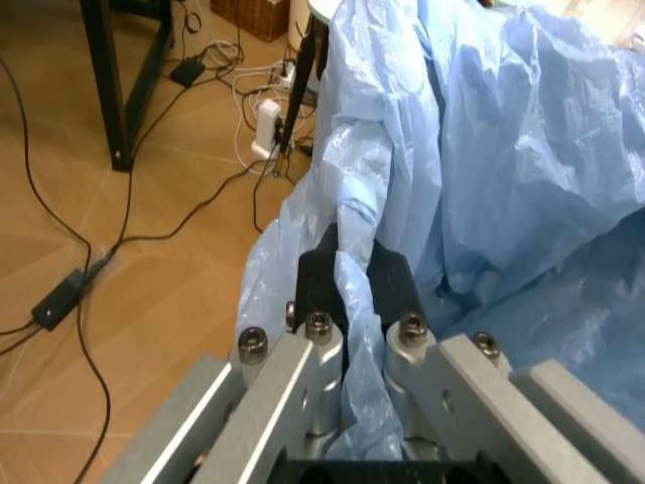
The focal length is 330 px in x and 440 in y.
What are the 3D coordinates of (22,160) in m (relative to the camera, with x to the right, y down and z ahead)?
(-0.968, -0.204, 1.042)

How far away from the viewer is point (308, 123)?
1538mm

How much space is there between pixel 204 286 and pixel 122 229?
0.298m

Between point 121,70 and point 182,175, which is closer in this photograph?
point 182,175

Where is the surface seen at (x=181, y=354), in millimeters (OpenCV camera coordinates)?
(-372, 219, 865)

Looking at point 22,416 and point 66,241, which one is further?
point 66,241

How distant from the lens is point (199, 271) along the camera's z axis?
3.283 feet

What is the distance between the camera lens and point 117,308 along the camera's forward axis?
2.890 ft

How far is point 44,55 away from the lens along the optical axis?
132.0 cm

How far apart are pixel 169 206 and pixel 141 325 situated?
1.126ft

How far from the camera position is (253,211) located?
3.875 ft

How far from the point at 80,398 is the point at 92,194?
1.702ft

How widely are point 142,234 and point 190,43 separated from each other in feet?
3.193

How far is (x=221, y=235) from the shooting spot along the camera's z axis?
1089 millimetres

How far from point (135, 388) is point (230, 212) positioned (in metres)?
0.518

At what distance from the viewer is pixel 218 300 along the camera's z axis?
0.968 metres

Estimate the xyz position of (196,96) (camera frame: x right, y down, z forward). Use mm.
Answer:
(-555, -492, 1433)

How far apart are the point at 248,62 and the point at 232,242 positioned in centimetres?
93.0

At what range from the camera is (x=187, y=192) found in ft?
3.761

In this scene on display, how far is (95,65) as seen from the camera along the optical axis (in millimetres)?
905

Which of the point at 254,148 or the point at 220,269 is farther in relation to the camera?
the point at 254,148

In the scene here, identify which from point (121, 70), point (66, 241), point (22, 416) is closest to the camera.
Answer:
point (22, 416)

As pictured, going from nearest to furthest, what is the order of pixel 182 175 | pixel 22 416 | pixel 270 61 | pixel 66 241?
pixel 22 416 < pixel 66 241 < pixel 182 175 < pixel 270 61
